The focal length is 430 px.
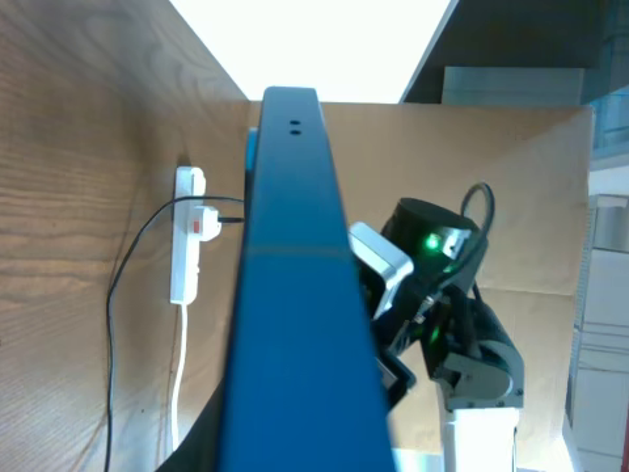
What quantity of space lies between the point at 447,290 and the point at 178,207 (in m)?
0.417

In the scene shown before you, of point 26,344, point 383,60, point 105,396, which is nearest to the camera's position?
point 26,344

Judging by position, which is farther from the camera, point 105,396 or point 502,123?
point 502,123

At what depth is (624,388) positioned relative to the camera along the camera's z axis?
2859 mm

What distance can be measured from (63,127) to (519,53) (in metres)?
0.913

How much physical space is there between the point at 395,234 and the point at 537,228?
0.758 metres

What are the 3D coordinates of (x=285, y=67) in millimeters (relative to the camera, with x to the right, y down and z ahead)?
(-57, -316, 795)

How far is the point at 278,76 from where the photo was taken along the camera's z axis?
846mm

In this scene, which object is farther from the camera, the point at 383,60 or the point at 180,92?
the point at 383,60

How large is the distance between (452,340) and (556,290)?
2.455 feet

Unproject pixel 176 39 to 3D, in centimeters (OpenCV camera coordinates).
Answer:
(-19.2, -27.1, 57.2)

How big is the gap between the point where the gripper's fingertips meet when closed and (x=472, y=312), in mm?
282

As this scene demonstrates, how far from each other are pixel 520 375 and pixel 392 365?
12.6 cm

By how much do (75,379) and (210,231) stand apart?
10.73 inches

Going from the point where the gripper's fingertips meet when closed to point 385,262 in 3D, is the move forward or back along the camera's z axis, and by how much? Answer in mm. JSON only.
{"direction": "forward", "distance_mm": 134}

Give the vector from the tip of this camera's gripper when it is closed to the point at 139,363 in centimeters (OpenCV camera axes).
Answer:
(-21.7, 13.1, 43.5)

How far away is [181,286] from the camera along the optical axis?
614 millimetres

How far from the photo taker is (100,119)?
1.313 ft

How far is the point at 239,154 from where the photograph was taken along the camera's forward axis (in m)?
0.980

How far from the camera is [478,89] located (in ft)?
9.947

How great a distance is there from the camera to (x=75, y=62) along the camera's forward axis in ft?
1.161

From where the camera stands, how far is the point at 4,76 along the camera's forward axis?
27.8 centimetres

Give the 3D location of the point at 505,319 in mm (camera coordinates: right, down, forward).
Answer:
(415, 183, 968)

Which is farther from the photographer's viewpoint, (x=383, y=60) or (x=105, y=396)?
(x=383, y=60)

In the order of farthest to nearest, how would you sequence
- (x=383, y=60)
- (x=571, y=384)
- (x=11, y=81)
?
(x=571, y=384), (x=383, y=60), (x=11, y=81)

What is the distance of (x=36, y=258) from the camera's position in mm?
325

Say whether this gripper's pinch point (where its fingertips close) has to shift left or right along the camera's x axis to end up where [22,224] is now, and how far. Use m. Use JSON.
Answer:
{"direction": "left", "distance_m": 0.215}
